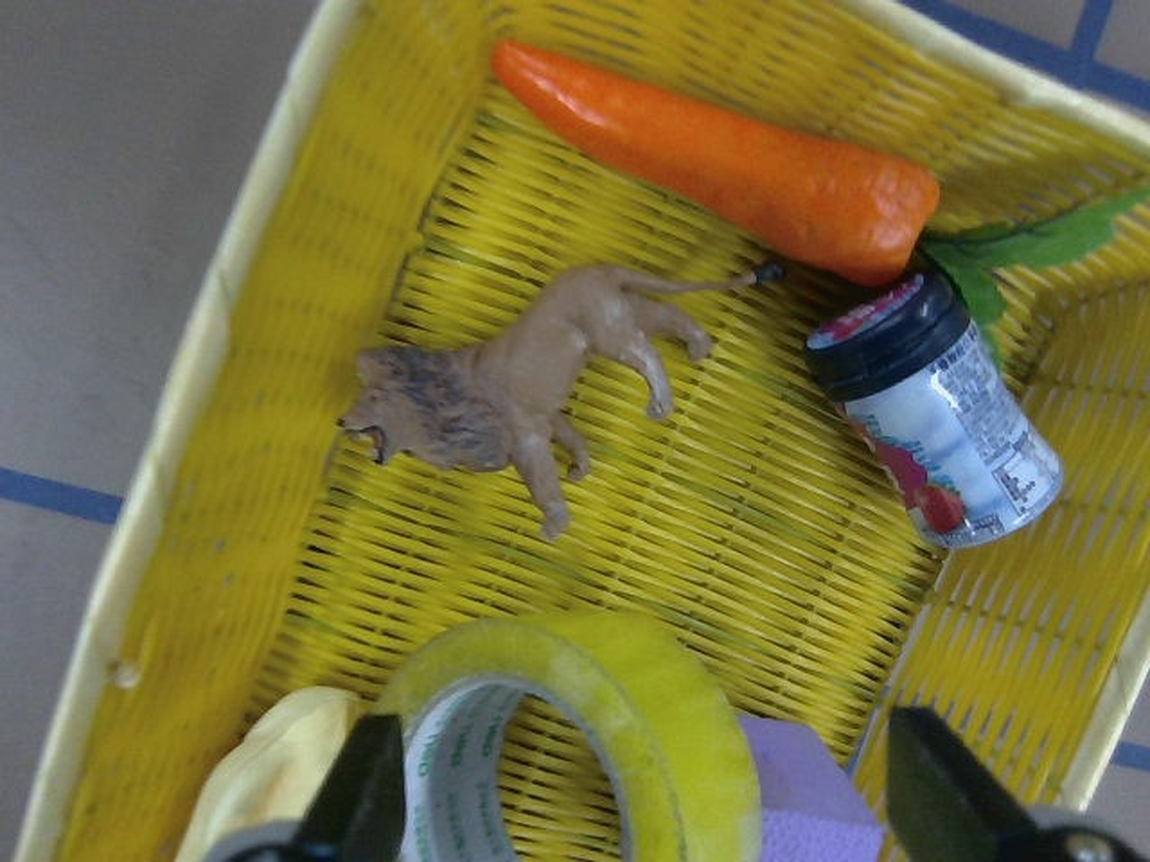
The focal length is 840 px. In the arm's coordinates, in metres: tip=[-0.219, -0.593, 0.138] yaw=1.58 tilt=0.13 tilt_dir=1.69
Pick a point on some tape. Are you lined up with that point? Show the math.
Tape: at (656, 719)
Spot straight below the gripper: (603, 647)
Offset right in the picture ≈ 0.012 m
Offset up in the picture ≈ -0.016 m
Picture right, in the arm's axes = (cos(yaw), sin(yaw)) = (cos(1.58), sin(1.58)) = (-0.009, 1.000)
Picture up, in the arm's axes = (-sin(yaw), cos(yaw)) = (-1.000, -0.009)
Move = offset right × picture right + offset up × picture up = 0.012 × (-0.009, 1.000) + (-0.016) × (-1.000, -0.009) = (0.016, 0.012) m
Goal = tip + move = (-0.219, -0.593) + (0.016, 0.012) = (-0.203, -0.581) m
Length of the move = √(0.016² + 0.012²) = 0.02000 m
Lined up (within 0.02 m)? 0.02000 ≥ 0.02, so no
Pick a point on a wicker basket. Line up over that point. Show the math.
Wicker basket: at (408, 207)
Spot straight below the gripper: (603, 647)
Offset right in the picture ≈ -0.049 m
Offset up in the picture ≈ 0.119 m
Picture right, in the arm's axes = (cos(yaw), sin(yaw)) = (cos(1.58), sin(1.58)) = (-0.009, 1.000)
Picture up, in the arm's axes = (-sin(yaw), cos(yaw)) = (-1.000, -0.009)
Move = offset right × picture right + offset up × picture up = -0.049 × (-0.009, 1.000) + 0.119 × (-1.000, -0.009) = (-0.119, -0.050) m
Goal = tip + move = (-0.219, -0.593) + (-0.119, -0.050) = (-0.338, -0.643) m
Length of the move = √((-0.119)² + (-0.050)²) = 0.129 m
Lined up before the move (within 0.02 m)? 0.129 ≥ 0.02, so no
